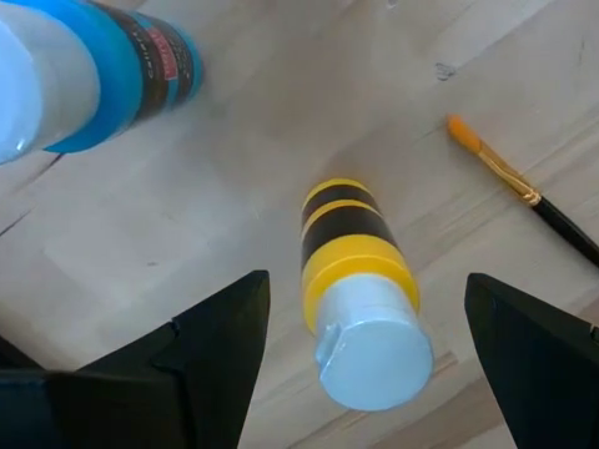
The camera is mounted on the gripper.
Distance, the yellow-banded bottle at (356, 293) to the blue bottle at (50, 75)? 7.4 cm
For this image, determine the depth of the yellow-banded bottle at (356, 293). 9.6 cm
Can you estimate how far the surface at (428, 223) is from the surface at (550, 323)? 11.5 cm
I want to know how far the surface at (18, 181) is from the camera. 17.9 cm
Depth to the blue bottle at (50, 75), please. 7.3 cm
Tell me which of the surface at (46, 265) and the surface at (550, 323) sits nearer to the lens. The surface at (550, 323)
